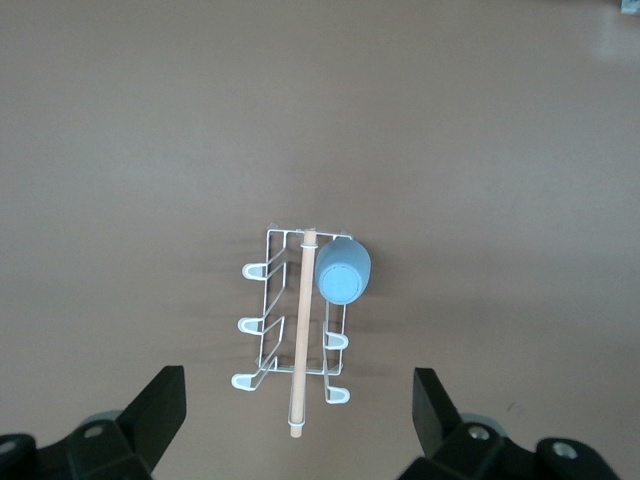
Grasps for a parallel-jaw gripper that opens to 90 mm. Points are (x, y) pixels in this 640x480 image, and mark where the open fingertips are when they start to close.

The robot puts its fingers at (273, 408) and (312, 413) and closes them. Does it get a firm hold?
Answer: No

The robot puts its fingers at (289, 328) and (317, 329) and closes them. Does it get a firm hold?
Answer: Yes

